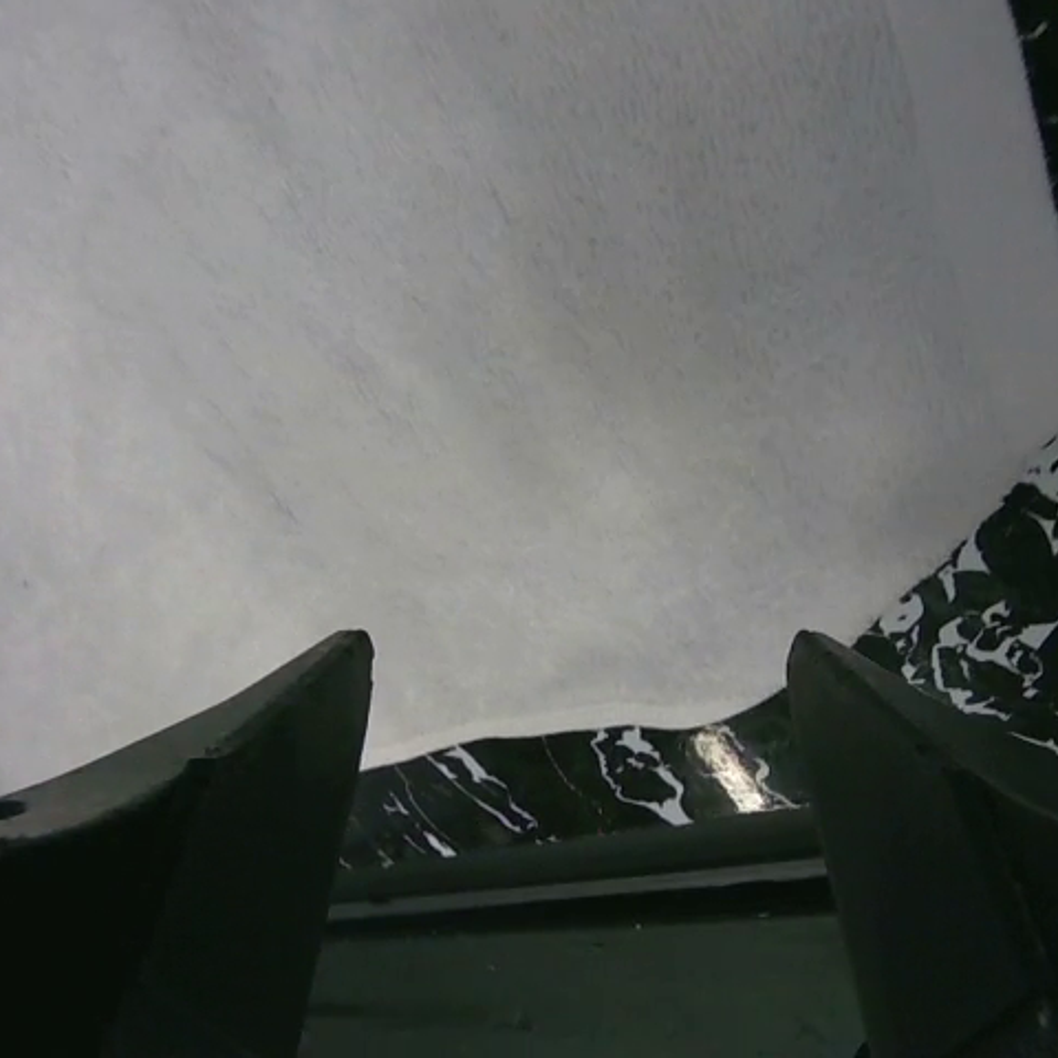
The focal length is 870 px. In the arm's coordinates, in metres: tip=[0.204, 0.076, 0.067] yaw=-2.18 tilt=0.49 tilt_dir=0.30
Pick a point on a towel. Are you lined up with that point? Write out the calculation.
Towel: pixel (571, 347)
Spot straight below the gripper: (679, 493)
Offset right in the image ≈ -0.025 m
Offset up in the image ≈ 0.031 m
Image right, in the arm's axes = (cos(yaw), sin(yaw)) = (cos(-2.18), sin(-2.18)) = (-0.572, -0.820)
Image up, in the arm's axes = (-sin(yaw), cos(yaw)) = (0.820, -0.572)
Move = offset right × image right + offset up × image up = -0.025 × (-0.572, -0.820) + 0.031 × (0.820, -0.572) = (0.040, 0.003) m
New position = tip + move = (0.204, 0.076) + (0.040, 0.003) = (0.244, 0.079) m
Distance to move = √(0.040² + 0.003²) = 0.040 m
Lined up (within 0.02 m)? 0.040 ≥ 0.02, so no
